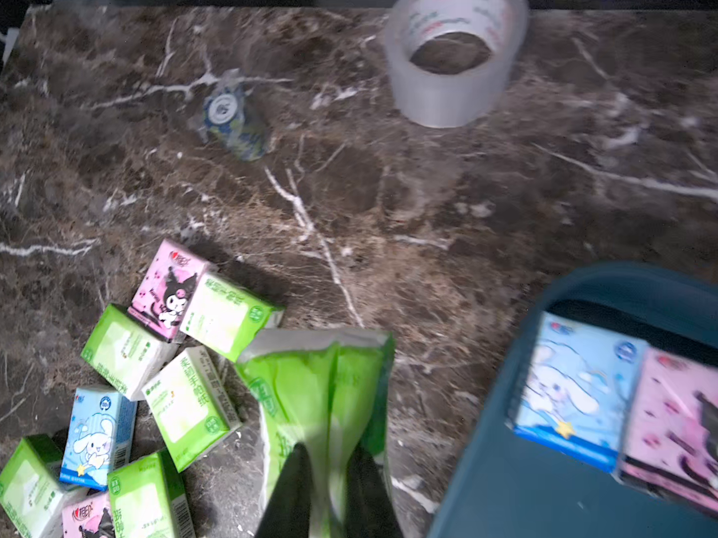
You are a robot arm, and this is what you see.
Q: Suppose a pointer is wrongly resting on the blue-and-white pack near column 572, row 408 instead of the blue pack near column 102, row 413. To fix it, should it slide left or right in the picture?
1) left
2) right
A: 1
Q: If this photo were mirrored top-to-bottom, would the blue pack near column 102, row 413 appear on the left or right of the blue-and-white pack near column 572, row 408?
1) right
2) left
A: 2
Q: Would cropping away the right half of this picture keep the lime-green pack near column 148, row 497 in view?
1) yes
2) no
A: 1
Q: Reading the photo row by row from the top, which of the lime-green pack near column 148, row 497 or the blue-and-white pack near column 572, row 408 would you reach first?
1) the blue-and-white pack
2) the lime-green pack
A: 1
Q: Looking at a transparency of this image from the side where it reads correctly, is the pink Kuromi pack near column 694, row 410 to the right or left?
1) left
2) right
A: 2
Q: Which would a lidar pulse from the camera bounce back from sooner: the blue pack near column 102, row 413 or the blue-and-white pack near column 572, row 408?
1) the blue pack
2) the blue-and-white pack
A: 2
